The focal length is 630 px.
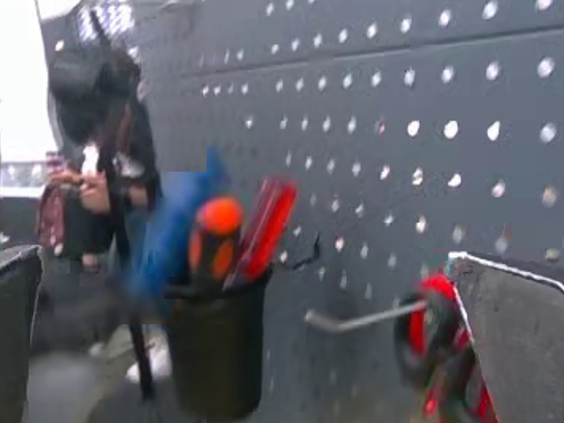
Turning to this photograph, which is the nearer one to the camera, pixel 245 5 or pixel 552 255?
pixel 552 255

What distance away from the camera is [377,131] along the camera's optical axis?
35.2 centimetres

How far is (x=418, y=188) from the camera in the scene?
33.6 centimetres

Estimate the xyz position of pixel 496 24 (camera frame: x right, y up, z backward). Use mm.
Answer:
(89, 78, -274)

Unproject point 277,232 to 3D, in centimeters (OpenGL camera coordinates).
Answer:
(-0.4, -1.3, -39.5)

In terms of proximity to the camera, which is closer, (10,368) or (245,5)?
(10,368)

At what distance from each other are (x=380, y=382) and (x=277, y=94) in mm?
198

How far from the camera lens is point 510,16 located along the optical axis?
26.9cm

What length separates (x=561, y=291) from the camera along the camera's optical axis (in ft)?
0.277

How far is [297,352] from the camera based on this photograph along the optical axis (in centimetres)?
49.0

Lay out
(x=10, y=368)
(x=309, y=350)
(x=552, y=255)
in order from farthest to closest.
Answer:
(x=309, y=350) > (x=552, y=255) > (x=10, y=368)

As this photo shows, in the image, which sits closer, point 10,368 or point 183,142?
point 10,368

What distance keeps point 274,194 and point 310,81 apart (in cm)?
7.4

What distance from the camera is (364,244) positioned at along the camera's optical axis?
1.268 feet

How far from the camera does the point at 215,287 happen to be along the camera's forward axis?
0.383 m

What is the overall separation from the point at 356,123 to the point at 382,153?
26 mm

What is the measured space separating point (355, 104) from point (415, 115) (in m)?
0.048

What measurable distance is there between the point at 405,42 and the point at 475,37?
0.042 metres

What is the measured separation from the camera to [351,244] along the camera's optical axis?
396mm

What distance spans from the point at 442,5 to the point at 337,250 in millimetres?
170

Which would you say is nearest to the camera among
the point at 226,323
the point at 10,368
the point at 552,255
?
the point at 10,368

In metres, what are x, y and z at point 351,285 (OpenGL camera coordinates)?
(0.043, -0.046, -0.406)

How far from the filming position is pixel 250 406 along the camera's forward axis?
43.3cm
